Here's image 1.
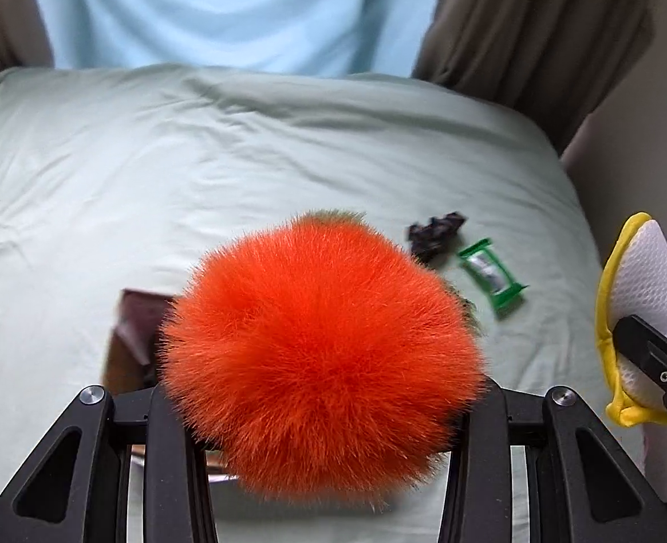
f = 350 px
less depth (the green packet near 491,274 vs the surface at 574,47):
The green packet near 491,274
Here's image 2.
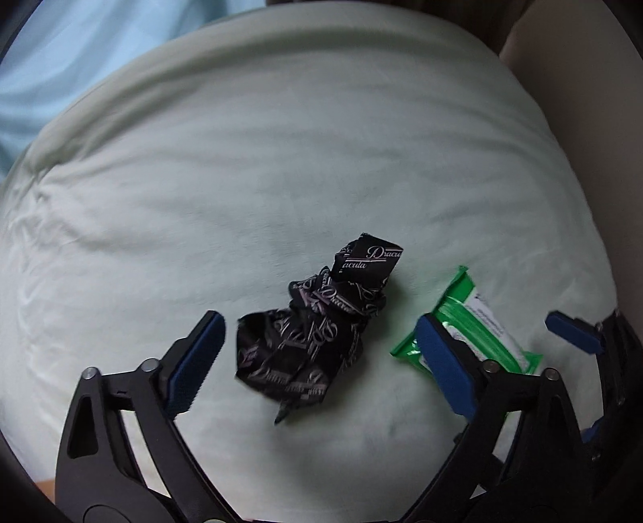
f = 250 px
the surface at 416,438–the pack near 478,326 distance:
3.6 inches
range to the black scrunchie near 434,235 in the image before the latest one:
20.4 inches
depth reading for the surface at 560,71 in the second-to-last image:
27.7 inches
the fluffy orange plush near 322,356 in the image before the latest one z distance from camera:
2.5 inches
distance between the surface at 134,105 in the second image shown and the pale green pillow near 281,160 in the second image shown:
7.9 inches
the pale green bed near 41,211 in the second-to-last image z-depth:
17.7 inches
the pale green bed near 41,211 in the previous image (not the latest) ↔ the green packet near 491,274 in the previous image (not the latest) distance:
29.8 inches
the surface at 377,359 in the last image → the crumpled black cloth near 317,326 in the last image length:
2.3 inches
